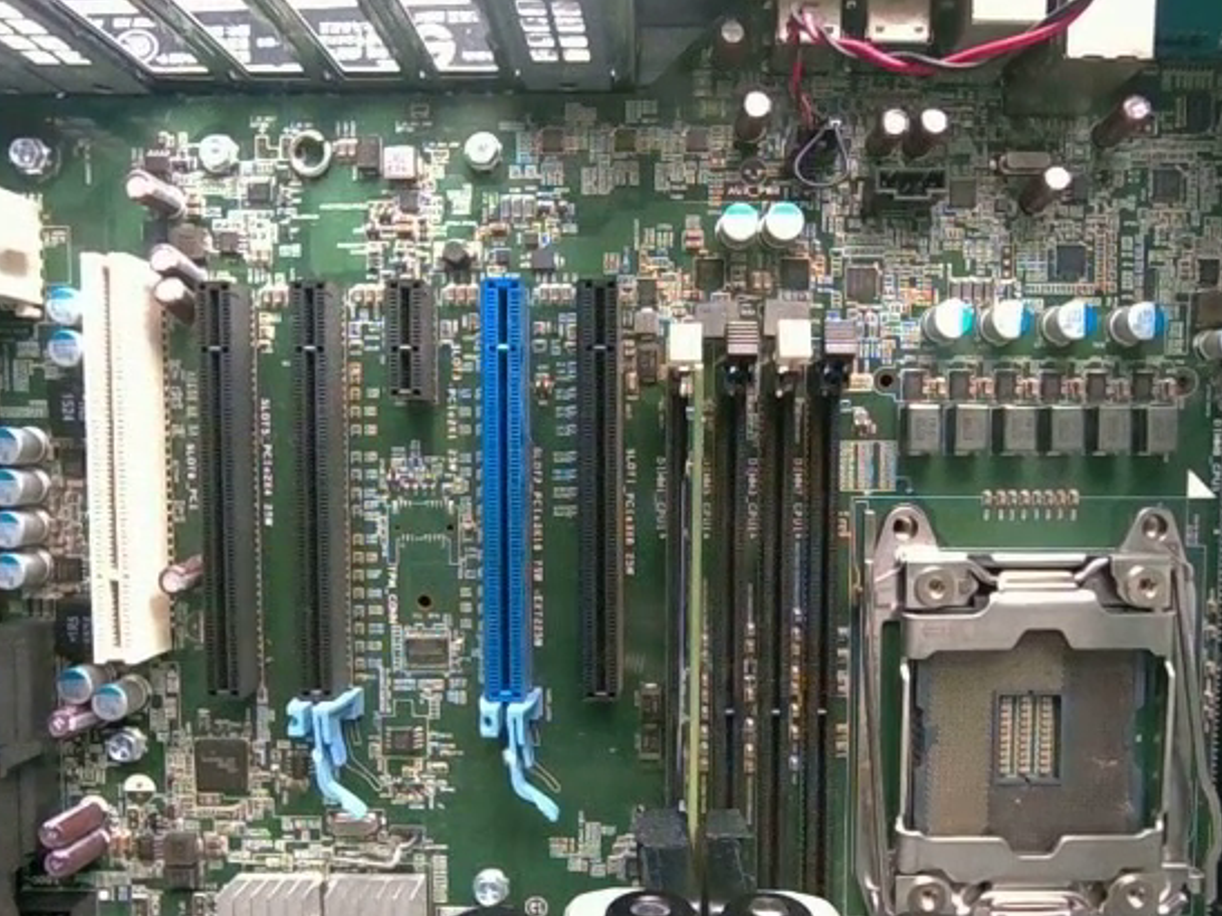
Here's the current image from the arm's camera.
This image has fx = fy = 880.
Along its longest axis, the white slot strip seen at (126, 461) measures 3 inches.
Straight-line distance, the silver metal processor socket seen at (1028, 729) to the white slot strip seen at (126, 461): 8 inches.
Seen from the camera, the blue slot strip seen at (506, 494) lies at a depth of 8 inches.
